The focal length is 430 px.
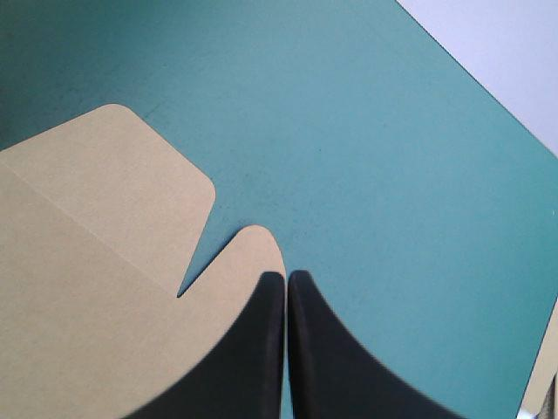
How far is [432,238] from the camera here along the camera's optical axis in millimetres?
481

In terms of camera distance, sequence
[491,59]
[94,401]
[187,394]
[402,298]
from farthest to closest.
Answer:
[491,59] > [402,298] > [94,401] > [187,394]

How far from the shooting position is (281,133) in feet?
1.398

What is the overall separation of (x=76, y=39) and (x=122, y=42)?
0.036 meters

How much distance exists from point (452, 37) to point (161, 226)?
16.34 inches

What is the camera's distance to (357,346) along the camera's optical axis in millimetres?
82

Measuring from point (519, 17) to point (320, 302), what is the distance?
63.1 cm

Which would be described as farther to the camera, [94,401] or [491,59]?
[491,59]

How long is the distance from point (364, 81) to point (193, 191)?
228mm

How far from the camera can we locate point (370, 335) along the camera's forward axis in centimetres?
43.4

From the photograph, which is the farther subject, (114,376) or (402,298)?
(402,298)

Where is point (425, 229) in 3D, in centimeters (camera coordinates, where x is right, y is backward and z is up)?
(16.4, -47.9, -4.4)

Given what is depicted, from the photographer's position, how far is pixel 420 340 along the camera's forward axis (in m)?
0.456

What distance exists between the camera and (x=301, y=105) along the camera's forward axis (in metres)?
0.439

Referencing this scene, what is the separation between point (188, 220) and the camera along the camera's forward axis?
1.245 feet

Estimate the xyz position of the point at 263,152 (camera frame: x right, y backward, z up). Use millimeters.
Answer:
(-14, -416, 36)

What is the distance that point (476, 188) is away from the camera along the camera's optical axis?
20.35 inches

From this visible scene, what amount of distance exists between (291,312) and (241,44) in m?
0.368

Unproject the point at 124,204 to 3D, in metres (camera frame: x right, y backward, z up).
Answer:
(-0.128, -0.360, -0.013)

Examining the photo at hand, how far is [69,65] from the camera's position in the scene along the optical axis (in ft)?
1.175

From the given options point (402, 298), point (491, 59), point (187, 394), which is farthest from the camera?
point (491, 59)

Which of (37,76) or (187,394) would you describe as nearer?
(187,394)
